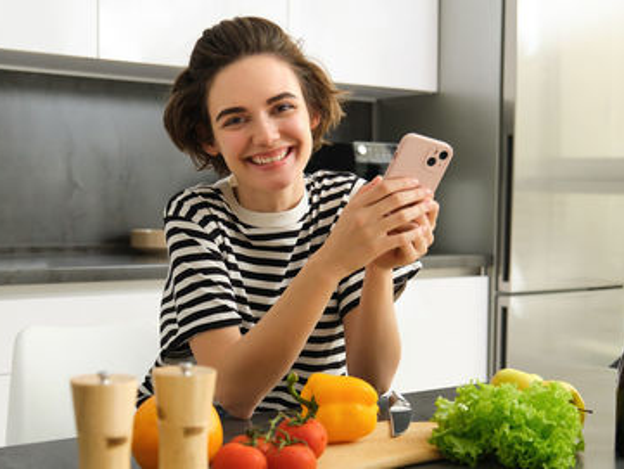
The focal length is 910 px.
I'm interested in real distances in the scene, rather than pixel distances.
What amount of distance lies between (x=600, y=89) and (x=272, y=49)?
199 centimetres

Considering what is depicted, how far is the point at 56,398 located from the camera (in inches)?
53.8

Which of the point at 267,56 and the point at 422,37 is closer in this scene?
the point at 267,56

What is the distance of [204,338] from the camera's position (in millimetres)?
1254

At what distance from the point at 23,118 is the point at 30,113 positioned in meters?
0.03

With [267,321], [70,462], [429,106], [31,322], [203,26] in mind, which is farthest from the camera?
[429,106]

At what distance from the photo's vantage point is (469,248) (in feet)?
9.90

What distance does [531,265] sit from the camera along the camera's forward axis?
292 cm

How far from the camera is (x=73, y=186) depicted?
9.12 ft

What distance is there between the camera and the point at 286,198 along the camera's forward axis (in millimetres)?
1463

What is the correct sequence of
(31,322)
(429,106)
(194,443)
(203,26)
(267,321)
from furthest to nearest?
(429,106), (203,26), (31,322), (267,321), (194,443)

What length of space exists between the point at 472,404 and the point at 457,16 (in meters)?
2.30

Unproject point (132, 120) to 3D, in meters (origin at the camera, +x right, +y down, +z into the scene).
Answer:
(-0.57, -0.36, 2.87)

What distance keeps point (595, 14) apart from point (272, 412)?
229 cm

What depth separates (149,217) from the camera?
2.91m

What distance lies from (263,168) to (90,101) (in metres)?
1.64

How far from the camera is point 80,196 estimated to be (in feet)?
9.16

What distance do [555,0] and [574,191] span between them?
2.05 feet

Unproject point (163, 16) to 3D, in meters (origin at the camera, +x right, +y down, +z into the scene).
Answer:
(-0.42, -0.61, 2.55)

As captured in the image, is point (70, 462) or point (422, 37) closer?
point (70, 462)

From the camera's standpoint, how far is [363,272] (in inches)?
56.2

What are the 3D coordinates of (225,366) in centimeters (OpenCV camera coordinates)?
(-11, 17, 120)

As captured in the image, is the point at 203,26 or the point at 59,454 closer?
the point at 59,454
